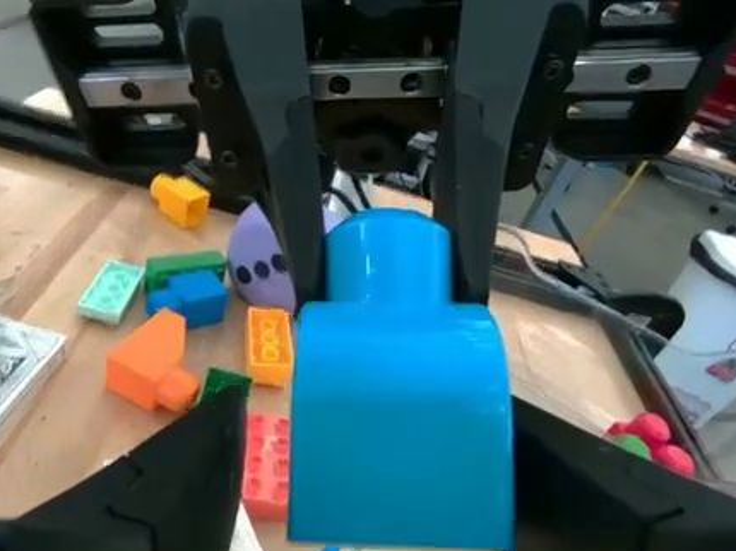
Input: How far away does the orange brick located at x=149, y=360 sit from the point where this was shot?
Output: Roughly 14.0 inches from the viewpoint.
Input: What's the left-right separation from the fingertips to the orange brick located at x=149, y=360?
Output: 4.3 inches left to line up with the orange brick located at x=149, y=360.
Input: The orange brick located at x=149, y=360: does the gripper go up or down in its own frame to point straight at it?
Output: In the end effector's frame, pointing straight at the orange brick located at x=149, y=360 requires the gripper to move down.
